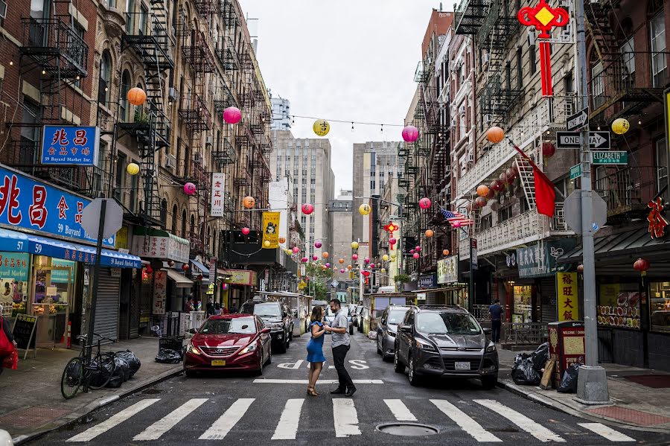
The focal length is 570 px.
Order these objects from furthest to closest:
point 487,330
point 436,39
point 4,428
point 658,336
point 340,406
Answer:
point 436,39 → point 658,336 → point 487,330 → point 340,406 → point 4,428

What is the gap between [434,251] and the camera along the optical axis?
4566cm

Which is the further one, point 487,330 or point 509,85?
point 509,85

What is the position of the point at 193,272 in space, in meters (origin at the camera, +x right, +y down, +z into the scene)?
(-7.73, 2.69, 31.34)

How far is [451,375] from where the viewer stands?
12.1m

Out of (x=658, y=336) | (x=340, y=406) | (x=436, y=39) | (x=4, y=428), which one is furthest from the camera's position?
(x=436, y=39)

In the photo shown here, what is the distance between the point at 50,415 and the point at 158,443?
2636 mm

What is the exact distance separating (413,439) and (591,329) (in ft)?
15.6

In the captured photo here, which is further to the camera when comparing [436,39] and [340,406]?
[436,39]

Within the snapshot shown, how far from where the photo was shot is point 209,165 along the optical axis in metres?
36.8

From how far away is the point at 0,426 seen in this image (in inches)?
319

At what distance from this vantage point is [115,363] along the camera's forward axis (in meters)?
12.0

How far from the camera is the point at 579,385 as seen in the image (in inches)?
415

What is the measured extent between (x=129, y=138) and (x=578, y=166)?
18003 millimetres

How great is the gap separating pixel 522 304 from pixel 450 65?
20840 millimetres

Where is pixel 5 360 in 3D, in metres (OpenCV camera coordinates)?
(-5.08, 2.12, 8.83)

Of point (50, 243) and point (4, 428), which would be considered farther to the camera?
point (50, 243)

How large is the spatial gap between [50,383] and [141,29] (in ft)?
58.6

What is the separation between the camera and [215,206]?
34.5 meters

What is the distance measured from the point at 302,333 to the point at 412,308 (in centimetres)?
1932

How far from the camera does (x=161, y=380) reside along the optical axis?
1323cm

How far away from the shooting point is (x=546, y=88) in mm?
18391

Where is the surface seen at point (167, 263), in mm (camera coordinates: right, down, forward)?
(-7866, 1919, 26812)
